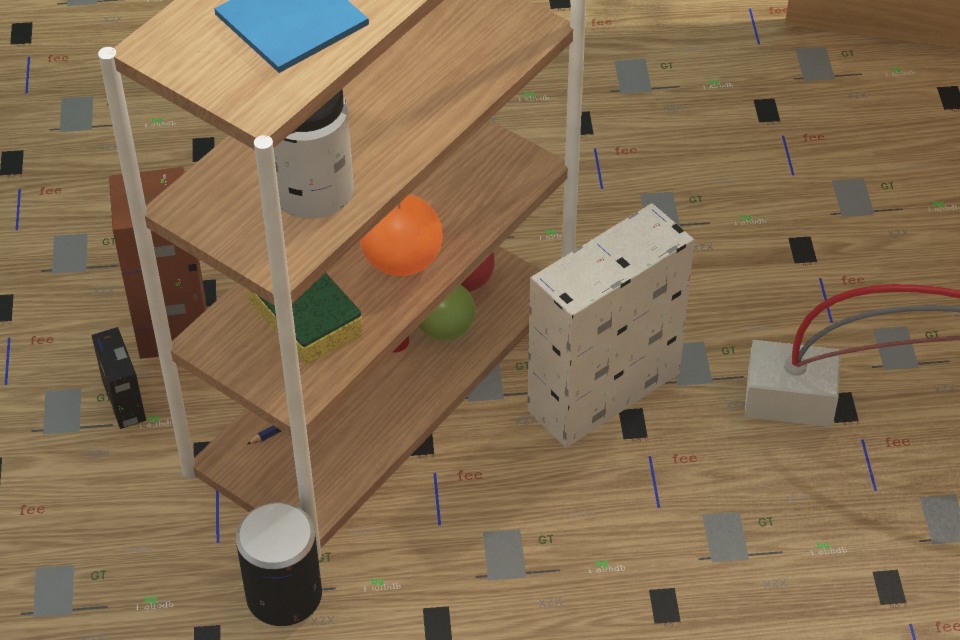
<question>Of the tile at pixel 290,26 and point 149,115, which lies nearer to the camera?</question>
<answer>The nearer one is the tile at pixel 290,26.</answer>
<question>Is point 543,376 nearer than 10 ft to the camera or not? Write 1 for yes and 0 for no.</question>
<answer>1</answer>
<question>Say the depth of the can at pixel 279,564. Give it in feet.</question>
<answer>It's 6.2 ft away.</answer>
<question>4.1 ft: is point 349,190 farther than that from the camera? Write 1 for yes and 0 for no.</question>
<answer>1</answer>
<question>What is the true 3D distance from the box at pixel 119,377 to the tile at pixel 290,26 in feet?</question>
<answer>approx 1.8 ft</answer>
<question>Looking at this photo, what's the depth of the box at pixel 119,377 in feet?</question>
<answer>It's about 6.8 ft away.</answer>
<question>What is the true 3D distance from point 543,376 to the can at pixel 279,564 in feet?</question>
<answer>It comes to 1.1 ft.</answer>
